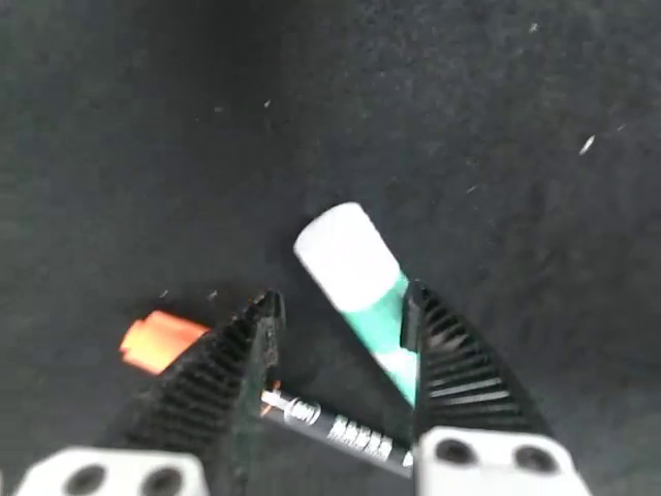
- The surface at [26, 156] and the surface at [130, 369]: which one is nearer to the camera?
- The surface at [26, 156].
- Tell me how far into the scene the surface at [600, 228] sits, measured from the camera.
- ~12.8 cm.
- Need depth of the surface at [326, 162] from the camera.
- ~11.7 cm.
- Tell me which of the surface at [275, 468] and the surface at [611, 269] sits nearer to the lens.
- The surface at [611, 269].
